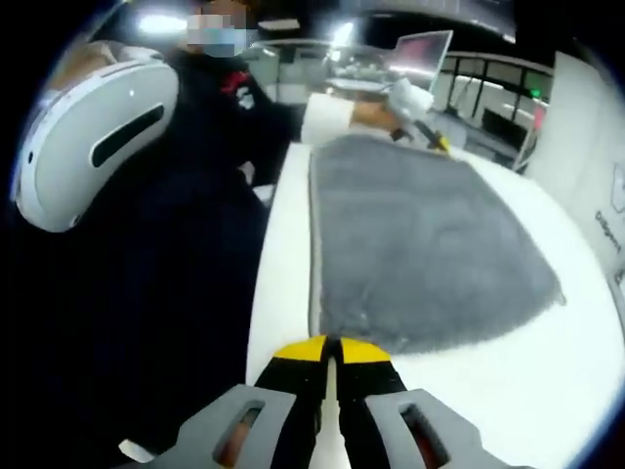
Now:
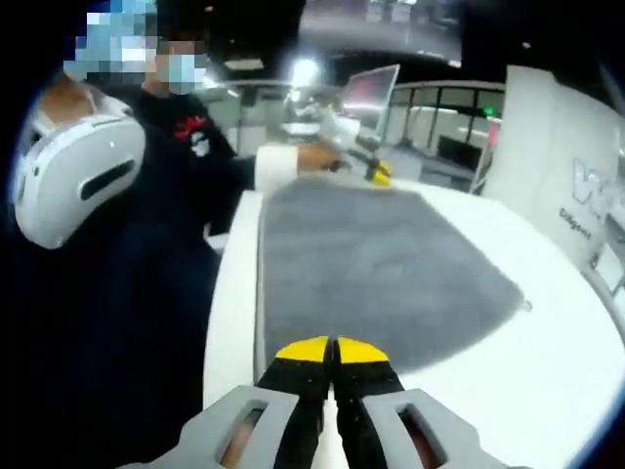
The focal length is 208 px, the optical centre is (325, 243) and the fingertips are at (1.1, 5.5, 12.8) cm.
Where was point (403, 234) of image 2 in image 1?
[457, 203]
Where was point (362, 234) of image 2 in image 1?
[417, 198]
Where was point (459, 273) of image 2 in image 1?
[509, 249]
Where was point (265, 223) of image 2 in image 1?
[316, 177]
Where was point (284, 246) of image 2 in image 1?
[340, 203]
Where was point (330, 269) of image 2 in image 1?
[387, 230]
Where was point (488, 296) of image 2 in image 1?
[531, 280]
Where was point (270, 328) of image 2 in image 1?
[328, 295]
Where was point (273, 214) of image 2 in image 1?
[326, 169]
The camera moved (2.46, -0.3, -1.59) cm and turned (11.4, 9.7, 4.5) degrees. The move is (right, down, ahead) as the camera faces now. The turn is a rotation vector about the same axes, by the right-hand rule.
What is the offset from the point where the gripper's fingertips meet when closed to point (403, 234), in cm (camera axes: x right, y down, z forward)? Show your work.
Match in image 1: (457, 203)
Lens distortion: too large to triangulate
Estimated depth ≈ 29.3 cm
Right of the camera ≈ 11.6 cm
Down from the camera ≈ -1.2 cm
Offset = (right, down, depth) - fingertips = (11.6, -1.2, 29.3) - (1.1, 5.5, 12.8) = (10.5, -6.7, 16.5) cm
Is that point where the fingertips would close? no
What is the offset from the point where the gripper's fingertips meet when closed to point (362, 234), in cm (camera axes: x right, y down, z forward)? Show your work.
Match in image 1: (417, 198)
Lens distortion: too large to triangulate
Estimated depth ≈ 27.5 cm
Right of the camera = (x - centre x) · depth / focal length = (362 - 325) · 27.5 / 208 = 4.9 cm
Down from the camera = (y - centre y) · depth / focal length = (234 - 243) · 27.5 / 208 = -1.2 cm
Offset = (right, down, depth) - fingertips = (4.9, -1.2, 27.5) - (1.1, 5.5, 12.8) = (3.8, -6.7, 14.7) cm
Is that point where the fingertips would close? no
